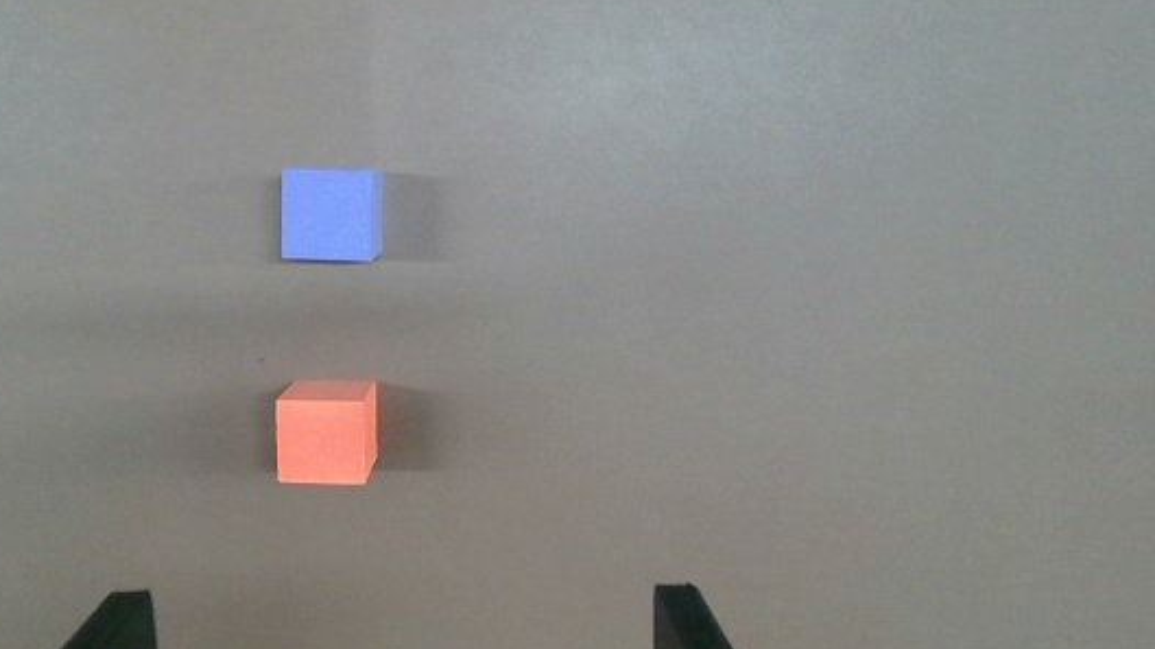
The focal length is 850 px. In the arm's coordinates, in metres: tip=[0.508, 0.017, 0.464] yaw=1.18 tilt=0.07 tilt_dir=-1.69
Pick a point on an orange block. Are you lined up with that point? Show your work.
Orange block: at (328, 420)
Where the gripper would land: (484, 289)
Error right in the picture ≈ -0.107 m
Error up in the picture ≈ -0.082 m
Picture right, in the arm's axes = (cos(yaw), sin(yaw)) = (cos(1.18), sin(1.18)) = (0.381, 0.925)
Picture up, in the arm's axes = (-sin(yaw), cos(yaw)) = (-0.925, 0.381)
Move = error right * picture right + error up * picture up = -0.107 * (0.381, 0.925) + (-0.082) * (-0.925, 0.381) = (0.035, -0.130) m
Goal = tip + move = (0.508, 0.017) + (0.035, -0.130) = (0.543, -0.113) m
Length of the move = sqrt(0.035^2 + (-0.130)^2) = 0.135 m
Lined up (within 0.02 m)? 0.135 >= 0.02, so no
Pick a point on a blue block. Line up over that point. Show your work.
Blue block: at (332, 208)
Where the gripper would land: (484, 289)
Error right in the picture ≈ -0.099 m
Error up in the picture ≈ 0.063 m
Picture right, in the arm's axes = (cos(yaw), sin(yaw)) = (cos(1.18), sin(1.18)) = (0.381, 0.925)
Picture up, in the arm's axes = (-sin(yaw), cos(yaw)) = (-0.925, 0.381)
Move = error right * picture right + error up * picture up = -0.099 * (0.381, 0.925) + 0.063 * (-0.925, 0.381) = (-0.096, -0.068) m
Goal = tip + move = (0.508, 0.017) + (-0.096, -0.068) = (0.412, -0.051) m
Length of the move = sqrt((-0.096)^2 + (-0.068)^2) = 0.118 m
Lined up before the move (within 0.02 m)? 0.118 >= 0.02, so no
